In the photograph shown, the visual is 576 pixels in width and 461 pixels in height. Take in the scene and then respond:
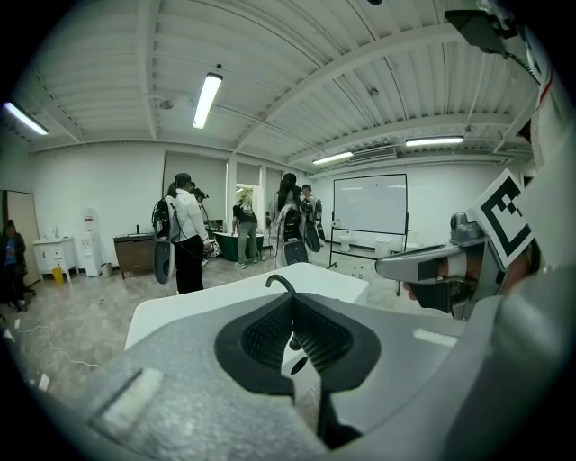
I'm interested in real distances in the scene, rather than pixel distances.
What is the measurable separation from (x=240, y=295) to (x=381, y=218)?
6.807 feet

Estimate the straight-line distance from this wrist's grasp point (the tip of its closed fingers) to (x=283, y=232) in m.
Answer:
1.35

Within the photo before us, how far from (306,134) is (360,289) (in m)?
3.10

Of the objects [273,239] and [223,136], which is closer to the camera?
[273,239]

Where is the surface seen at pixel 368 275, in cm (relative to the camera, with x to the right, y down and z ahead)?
(137.5, 84.0, 215.8)

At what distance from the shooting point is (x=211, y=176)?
2.94m

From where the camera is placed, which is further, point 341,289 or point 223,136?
point 223,136

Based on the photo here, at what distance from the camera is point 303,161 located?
13.529ft

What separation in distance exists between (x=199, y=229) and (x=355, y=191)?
2.25 meters

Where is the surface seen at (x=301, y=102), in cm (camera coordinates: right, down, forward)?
(15.7, -198.2, 168.9)

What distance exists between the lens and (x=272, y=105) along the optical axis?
1763 mm

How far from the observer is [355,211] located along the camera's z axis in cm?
209.8

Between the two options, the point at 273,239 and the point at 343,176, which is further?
the point at 343,176

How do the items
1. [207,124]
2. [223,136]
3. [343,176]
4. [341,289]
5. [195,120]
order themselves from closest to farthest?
[341,289], [195,120], [207,124], [223,136], [343,176]

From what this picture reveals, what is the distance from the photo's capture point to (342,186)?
221.2 centimetres

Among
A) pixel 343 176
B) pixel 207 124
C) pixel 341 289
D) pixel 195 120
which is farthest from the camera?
pixel 343 176

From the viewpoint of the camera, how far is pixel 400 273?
119 millimetres

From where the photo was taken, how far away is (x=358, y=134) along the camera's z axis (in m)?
2.35

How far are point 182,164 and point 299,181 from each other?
11.605ft

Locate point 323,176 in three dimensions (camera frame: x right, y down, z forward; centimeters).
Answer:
(110.6, -176.9, 440.6)

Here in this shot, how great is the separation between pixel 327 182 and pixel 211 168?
3533 mm

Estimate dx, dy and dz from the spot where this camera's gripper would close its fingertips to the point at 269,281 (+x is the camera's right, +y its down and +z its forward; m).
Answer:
(-0.097, 0.168, 0.426)

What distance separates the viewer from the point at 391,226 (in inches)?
68.97

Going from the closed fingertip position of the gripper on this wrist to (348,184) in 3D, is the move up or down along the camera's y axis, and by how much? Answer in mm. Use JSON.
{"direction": "up", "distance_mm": 790}

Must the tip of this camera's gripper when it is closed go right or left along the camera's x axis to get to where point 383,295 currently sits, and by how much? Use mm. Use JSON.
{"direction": "right", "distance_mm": 1259}

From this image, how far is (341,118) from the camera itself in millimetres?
2027

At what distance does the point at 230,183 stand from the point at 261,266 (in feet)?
7.22
